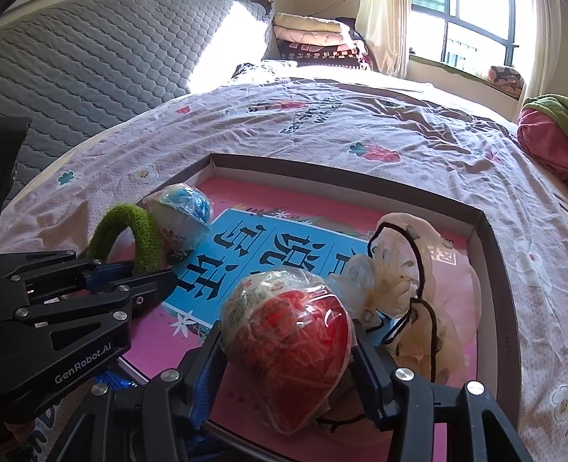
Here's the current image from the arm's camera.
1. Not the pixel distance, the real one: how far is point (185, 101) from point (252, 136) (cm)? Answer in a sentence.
The vector from point (185, 101) to point (252, 136) has a length of 37.9 centimeters.
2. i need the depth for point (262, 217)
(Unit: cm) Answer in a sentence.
Measured from the camera, point (262, 217) is 22.4 centimeters away.
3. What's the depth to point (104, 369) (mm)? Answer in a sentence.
The range from the camera to point (104, 369) is 75 millimeters.
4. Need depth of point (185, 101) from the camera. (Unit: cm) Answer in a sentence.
The camera sees point (185, 101) at a depth of 60.2 centimeters.
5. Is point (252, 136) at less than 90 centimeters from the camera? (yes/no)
Yes.
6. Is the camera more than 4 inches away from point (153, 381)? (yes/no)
No.
